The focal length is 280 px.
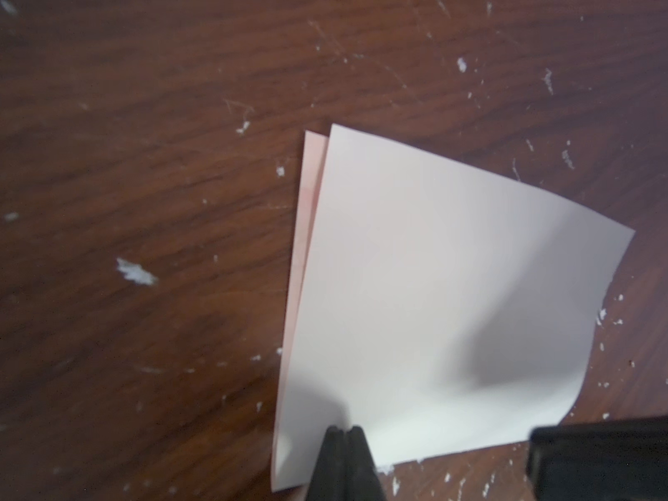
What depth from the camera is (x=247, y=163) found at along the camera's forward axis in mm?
81

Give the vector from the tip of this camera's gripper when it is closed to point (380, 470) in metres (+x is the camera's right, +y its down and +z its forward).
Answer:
(0.015, 0.020, 0.005)

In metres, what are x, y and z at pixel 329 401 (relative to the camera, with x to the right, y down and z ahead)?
(-0.002, 0.046, 0.090)

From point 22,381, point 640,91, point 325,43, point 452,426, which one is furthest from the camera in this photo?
point 640,91

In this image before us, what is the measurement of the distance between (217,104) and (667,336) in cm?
31.7

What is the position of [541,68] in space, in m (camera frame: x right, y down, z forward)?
(0.096, -0.079, 0.132)

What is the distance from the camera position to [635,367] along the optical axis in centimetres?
17.9

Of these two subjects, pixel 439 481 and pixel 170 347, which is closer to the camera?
pixel 170 347

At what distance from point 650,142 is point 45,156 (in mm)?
293

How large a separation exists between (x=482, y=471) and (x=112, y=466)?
140 mm

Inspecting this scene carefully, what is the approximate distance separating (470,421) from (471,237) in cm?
7.2

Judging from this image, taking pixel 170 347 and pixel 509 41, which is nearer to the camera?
pixel 170 347

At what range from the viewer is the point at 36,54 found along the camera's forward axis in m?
0.063

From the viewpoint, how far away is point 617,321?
0.542 ft

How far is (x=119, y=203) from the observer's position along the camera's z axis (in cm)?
7.0

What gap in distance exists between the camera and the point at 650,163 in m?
0.178

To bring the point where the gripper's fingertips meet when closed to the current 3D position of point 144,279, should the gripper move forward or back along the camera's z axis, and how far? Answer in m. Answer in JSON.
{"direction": "back", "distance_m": 0.021}

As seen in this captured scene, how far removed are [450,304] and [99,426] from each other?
111 mm

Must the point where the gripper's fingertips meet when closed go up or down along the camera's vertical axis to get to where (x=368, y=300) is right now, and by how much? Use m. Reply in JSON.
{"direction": "up", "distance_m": 0.038}

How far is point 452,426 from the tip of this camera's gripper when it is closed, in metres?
0.051

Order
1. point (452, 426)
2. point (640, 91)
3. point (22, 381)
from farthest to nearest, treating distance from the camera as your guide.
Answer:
point (640, 91) > point (452, 426) > point (22, 381)

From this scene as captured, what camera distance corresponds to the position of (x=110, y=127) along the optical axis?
69 mm

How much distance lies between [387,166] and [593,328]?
0.154 m

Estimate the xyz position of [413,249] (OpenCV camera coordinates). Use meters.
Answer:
(0.028, 0.000, 0.100)

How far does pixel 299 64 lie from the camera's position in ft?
0.283

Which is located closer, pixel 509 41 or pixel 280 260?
pixel 280 260

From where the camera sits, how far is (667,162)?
189 millimetres
